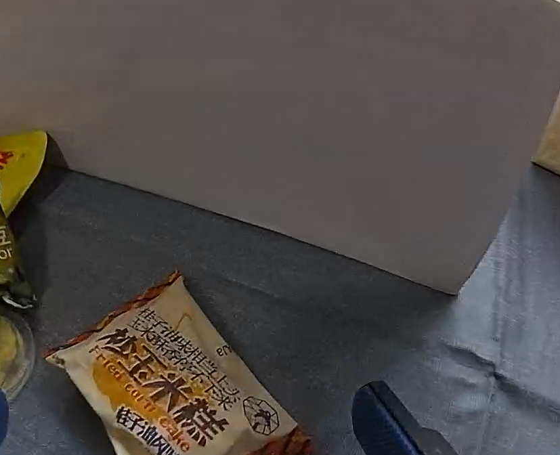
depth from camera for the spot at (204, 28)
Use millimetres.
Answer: I'd estimate 118 mm.
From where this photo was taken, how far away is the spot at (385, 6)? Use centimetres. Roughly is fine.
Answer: About 10 cm.
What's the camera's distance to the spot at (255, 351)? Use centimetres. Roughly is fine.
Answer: Maybe 14 cm.
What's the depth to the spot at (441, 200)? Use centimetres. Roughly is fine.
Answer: The camera is 13 cm from the spot at (441, 200).
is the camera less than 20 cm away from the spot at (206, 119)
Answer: yes
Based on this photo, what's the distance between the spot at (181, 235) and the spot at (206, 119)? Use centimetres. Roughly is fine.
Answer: Somewhere around 5 cm.
